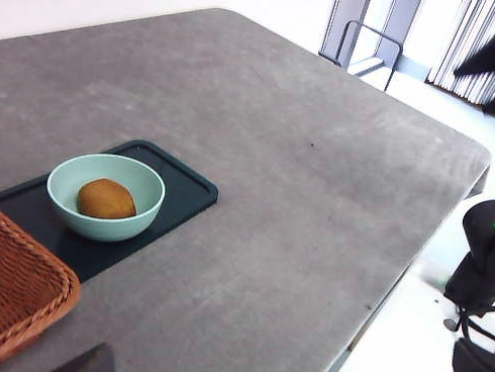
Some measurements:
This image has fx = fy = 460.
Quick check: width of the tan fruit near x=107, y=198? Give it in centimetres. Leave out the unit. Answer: 5.8
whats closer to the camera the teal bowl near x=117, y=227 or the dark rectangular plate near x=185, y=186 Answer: teal bowl
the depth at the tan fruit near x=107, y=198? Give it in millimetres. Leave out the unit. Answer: 514
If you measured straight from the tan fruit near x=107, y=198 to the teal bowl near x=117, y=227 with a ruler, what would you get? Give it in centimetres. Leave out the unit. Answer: 3.8
